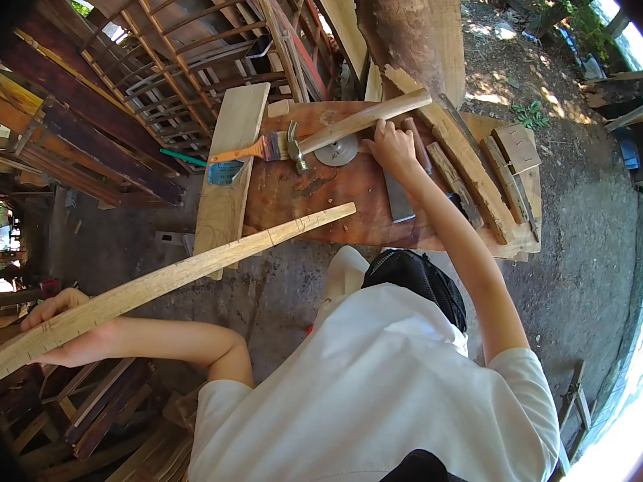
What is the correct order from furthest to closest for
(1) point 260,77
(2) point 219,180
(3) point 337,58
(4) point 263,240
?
(3) point 337,58 → (1) point 260,77 → (2) point 219,180 → (4) point 263,240

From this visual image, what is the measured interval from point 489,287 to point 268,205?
0.458 meters

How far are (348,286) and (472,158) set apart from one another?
38.0 centimetres

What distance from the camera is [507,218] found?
389 millimetres

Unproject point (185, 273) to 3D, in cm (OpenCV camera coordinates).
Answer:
(-12.2, 2.9, 19.4)

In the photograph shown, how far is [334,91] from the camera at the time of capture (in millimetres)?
1411

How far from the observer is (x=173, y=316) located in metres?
1.696

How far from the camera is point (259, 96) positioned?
50.7 centimetres

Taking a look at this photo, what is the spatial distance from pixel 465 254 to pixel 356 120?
1.043ft

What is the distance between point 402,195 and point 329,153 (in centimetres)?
17.8

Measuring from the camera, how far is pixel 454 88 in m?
0.963

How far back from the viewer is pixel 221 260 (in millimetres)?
226

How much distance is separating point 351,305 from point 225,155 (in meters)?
0.404

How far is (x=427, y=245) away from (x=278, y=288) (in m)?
1.157

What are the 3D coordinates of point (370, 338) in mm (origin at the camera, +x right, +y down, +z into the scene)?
(61, 122, 288)

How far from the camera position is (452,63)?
80.2 cm

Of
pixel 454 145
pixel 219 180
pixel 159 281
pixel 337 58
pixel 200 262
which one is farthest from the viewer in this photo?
pixel 337 58

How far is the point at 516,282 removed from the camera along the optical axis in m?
1.158

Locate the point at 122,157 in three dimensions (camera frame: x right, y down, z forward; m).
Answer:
(-1.198, -0.509, 1.054)

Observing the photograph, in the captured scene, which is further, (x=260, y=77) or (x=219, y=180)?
(x=260, y=77)

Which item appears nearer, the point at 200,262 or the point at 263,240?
the point at 200,262

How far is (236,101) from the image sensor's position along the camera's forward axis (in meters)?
0.529

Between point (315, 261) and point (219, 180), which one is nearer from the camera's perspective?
point (219, 180)
